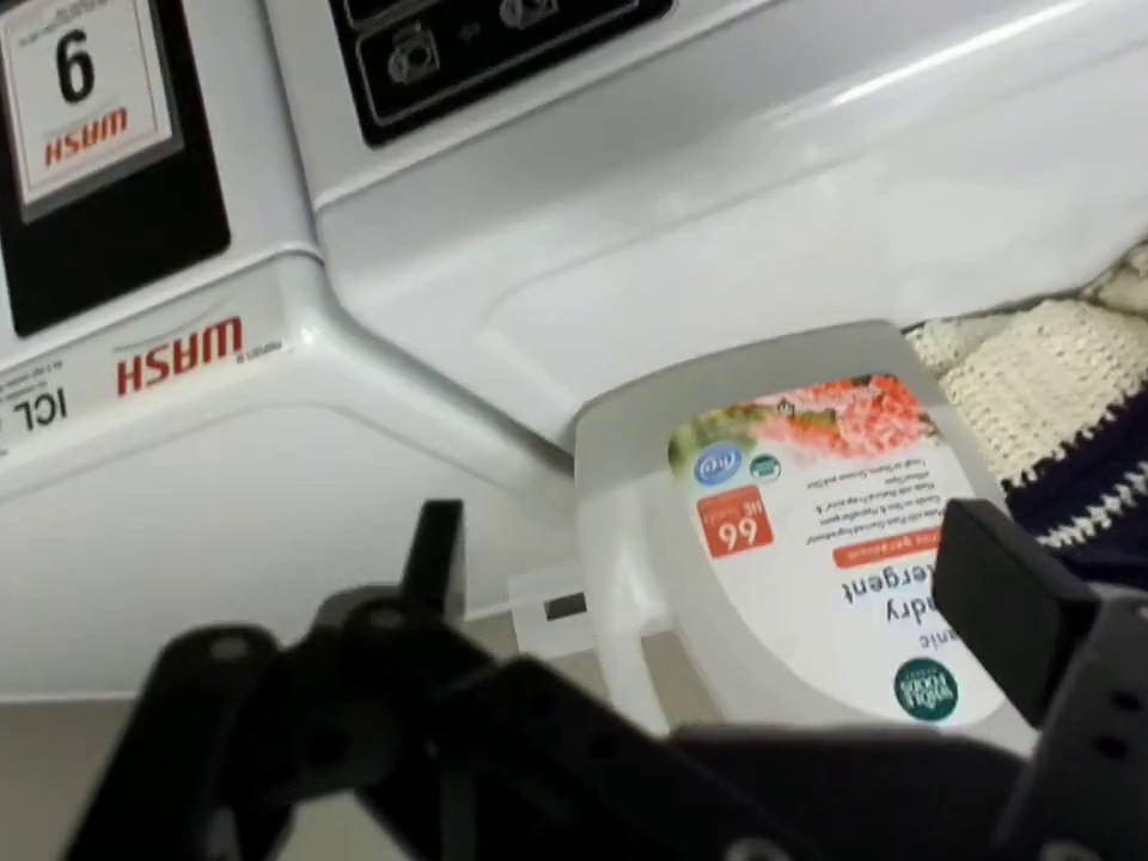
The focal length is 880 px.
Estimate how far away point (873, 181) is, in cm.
28.7
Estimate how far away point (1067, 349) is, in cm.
39.2
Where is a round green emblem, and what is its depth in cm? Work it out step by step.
Location: (924, 691)
Endpoints: (894, 685), (958, 694)
Span in pixels = √((958 − 894)² + (694 − 685)²) = 65 px
True span ≈ 2.3 cm
Depth = focal length × true span ÷ span in pixels = 880 × 2.3 ÷ 65 = 31.1 cm
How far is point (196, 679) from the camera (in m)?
0.101
